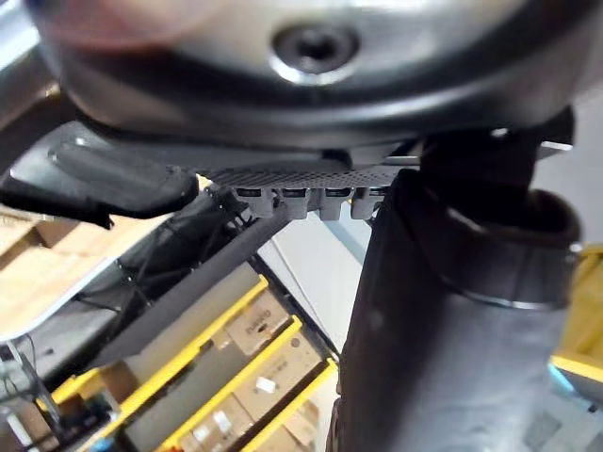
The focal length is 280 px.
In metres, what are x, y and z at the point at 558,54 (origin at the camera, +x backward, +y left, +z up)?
(-0.038, -0.034, 0.026)

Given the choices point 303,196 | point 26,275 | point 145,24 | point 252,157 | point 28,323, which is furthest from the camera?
point 28,323

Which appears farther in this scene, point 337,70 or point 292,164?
point 292,164

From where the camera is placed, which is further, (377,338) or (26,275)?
(26,275)

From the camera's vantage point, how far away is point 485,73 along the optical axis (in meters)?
0.040

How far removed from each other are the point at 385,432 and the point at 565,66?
7.4 centimetres

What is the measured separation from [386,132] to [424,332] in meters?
0.036

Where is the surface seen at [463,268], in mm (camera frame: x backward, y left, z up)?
(-43, -23, -4)

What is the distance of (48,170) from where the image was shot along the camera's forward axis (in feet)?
1.047

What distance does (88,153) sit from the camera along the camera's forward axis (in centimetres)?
34.0

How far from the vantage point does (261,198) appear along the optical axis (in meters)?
0.115

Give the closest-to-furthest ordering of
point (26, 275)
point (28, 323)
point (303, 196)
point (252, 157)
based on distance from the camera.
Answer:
point (252, 157), point (303, 196), point (26, 275), point (28, 323)

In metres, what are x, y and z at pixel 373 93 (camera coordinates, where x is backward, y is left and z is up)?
(-0.044, -0.009, 0.023)

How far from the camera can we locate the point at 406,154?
6.2cm

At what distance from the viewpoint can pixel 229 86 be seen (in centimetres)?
4.2

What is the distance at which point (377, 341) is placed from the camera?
0.062 m

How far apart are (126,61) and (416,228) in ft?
0.173

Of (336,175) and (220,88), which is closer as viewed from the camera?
(220,88)

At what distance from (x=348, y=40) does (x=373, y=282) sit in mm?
46

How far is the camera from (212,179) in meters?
0.081

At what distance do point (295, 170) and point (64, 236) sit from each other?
56.1 centimetres

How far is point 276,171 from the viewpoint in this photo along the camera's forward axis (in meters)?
0.073

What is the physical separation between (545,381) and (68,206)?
48.9cm
